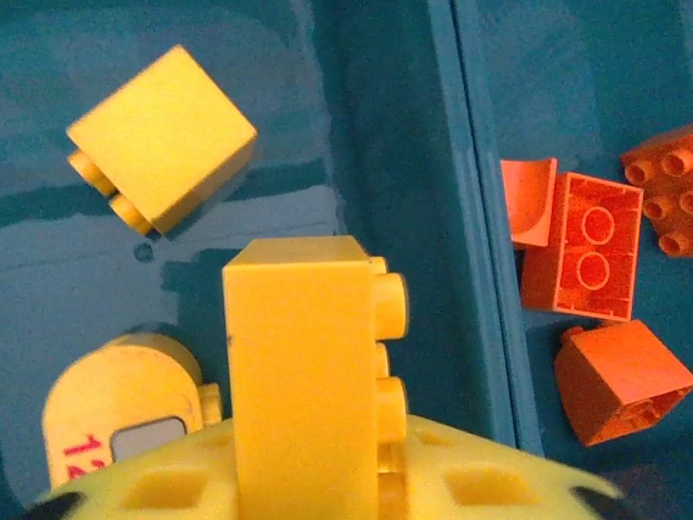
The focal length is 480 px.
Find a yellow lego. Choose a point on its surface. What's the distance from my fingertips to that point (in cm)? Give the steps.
Where the fingertips would meet: at (324, 440), depth ≈ 9.3 cm
Yellow lego: at (166, 139), depth ≈ 12.4 cm
Ahead = object depth - fingertip depth = 12.4 - 9.3 = 3.1 cm
Right of the fingertips ≈ -4.1 cm
Down from the fingertips ≈ -6.7 cm
Straight-line distance = √(ahead² + right² + down²) = √(3.1² + (-4.1)² + (-6.7)²) = 8.4 cm
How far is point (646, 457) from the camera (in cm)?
17.7
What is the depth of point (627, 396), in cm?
15.7
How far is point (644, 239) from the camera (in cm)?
19.6
